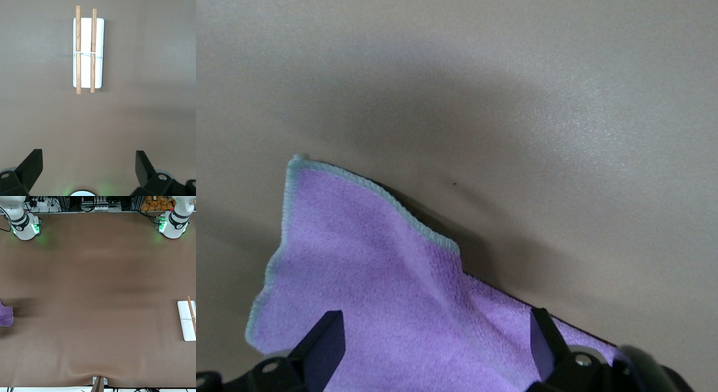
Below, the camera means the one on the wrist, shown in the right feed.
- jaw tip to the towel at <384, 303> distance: 1.5in
